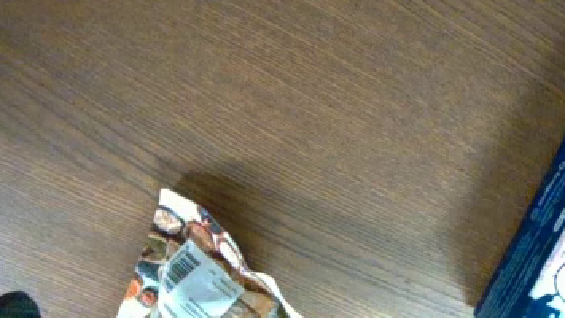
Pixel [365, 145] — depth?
The depth of pixel [365, 145] is 31.6 cm.

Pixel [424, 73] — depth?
The depth of pixel [424, 73] is 30.9 cm.

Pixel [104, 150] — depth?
The depth of pixel [104, 150] is 31.2 cm.

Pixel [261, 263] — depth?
The depth of pixel [261, 263] is 32.7 cm.

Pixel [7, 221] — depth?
The depth of pixel [7, 221] is 31.8 cm.

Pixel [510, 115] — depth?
The depth of pixel [510, 115] is 31.4 cm.

